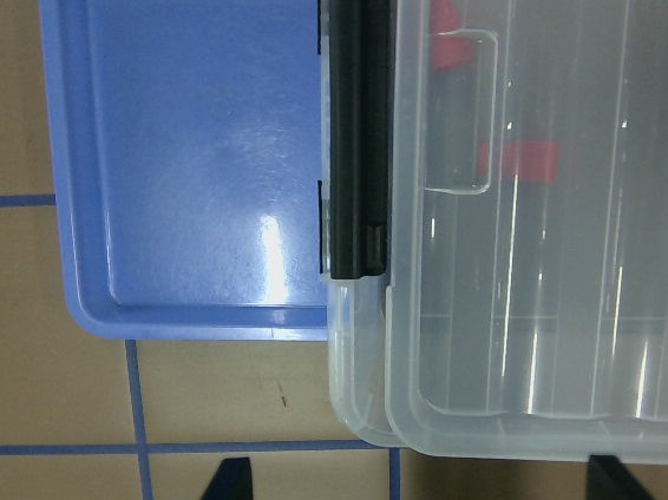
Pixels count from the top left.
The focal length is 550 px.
In gripper coordinates, how is the blue tray at pixel (177, 158) offset from the fingertips? A rough figure will do. Use a full sentence.
Getting the fingertips onto the blue tray at pixel (177, 158) requires moving 19 centimetres to the left, 12 centimetres up and 32 centimetres forward.
Compute the distance along the gripper's forward axis from the finger tips to the box at pixel (355, 357). A rough figure will do. Use a full sentence.
The approach-axis offset between the TCP and the box at pixel (355, 357) is 16 centimetres.
how far the black latch bar at pixel (357, 122) from gripper fingers
A rough figure will do. Use a full sentence.
Measured at the fingertips, my distance to the black latch bar at pixel (357, 122) is 19 centimetres.
Verify: TCP axis passes within 1.9 centimetres of the box at pixel (355, 357).
No
